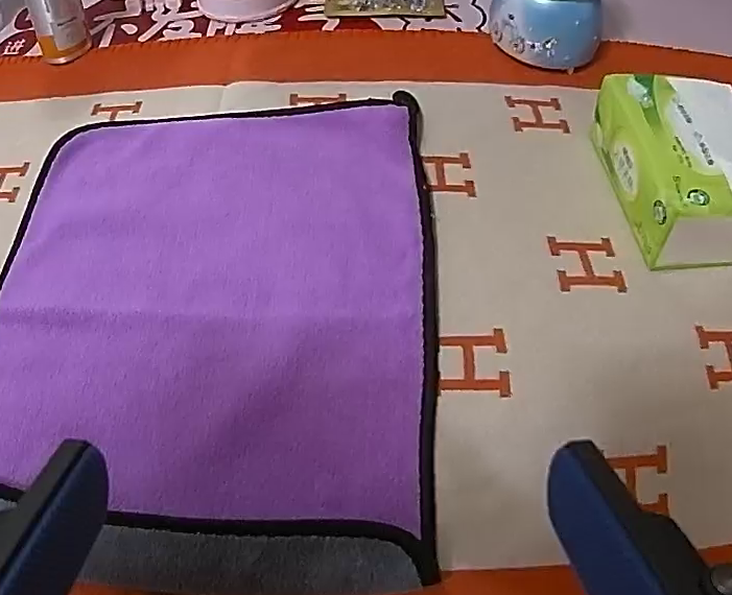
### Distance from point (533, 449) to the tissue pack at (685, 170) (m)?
Estimated: 0.200 m.

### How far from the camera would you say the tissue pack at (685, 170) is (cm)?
That's 36.6 cm.

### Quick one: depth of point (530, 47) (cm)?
Close to 49.4 cm.

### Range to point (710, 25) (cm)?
Estimated at 58.1 cm.

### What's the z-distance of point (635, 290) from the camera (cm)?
Looks like 39.0 cm.

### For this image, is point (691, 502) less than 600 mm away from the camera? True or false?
True.

